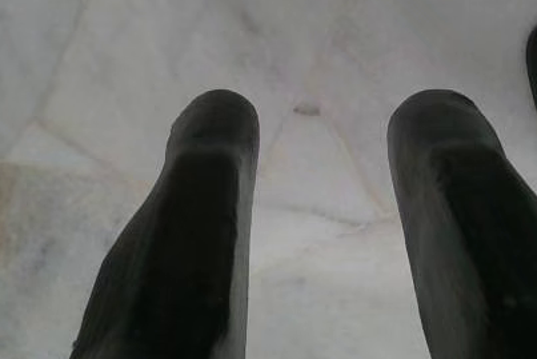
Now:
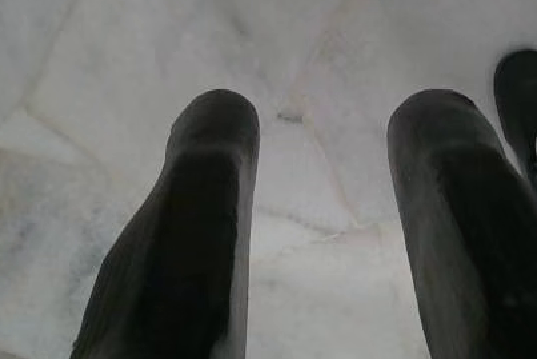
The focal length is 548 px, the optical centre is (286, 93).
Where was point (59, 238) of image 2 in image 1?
[81, 251]
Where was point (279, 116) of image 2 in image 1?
[295, 110]
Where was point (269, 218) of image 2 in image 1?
[292, 213]
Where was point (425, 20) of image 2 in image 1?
[437, 1]
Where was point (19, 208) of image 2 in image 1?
[39, 225]
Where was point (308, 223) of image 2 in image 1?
[333, 216]
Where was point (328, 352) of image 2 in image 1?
[363, 347]
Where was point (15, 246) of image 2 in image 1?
[37, 263]
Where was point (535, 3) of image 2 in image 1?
out of view
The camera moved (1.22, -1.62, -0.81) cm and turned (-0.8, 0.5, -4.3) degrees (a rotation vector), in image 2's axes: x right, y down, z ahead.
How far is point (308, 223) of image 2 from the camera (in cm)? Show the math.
In image 1: (333, 216)
Lens distortion: small
Corrected for the turn = (333, 216) rotated by (0.8, -0.5, 4.3) degrees = (319, 211)
Parallax in y = 211 - 223 = -12 px
Pixels from centre = 211 - 93 = 118 px
Depth = (focal length * move down - pixels from centre * move ahead) / parallax = (548 * (-1.62) - 118 * (-0.81)) / (-12) = (-887.76 - (-95.58)) / (-12) = -792.18 / (-12) = 66.0 cm
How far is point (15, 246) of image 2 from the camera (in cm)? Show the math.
In image 1: (37, 263)
Lens distortion: small
Corrected for the turn = (37, 263) rotated by (0.8, -0.5, 4.3) degrees = (20, 236)
Parallax in y = 236 - 246 = -10 px
Pixels from centre = 236 - 93 = 143 px
Depth = (focal length * move down - pixels from centre * move ahead) / parallax = (548 * (-1.62) - 143 * (-0.81)) / (-10) = (-887.76 - (-115.83)) / (-10) = -771.93 / (-10) = 77.2 cm
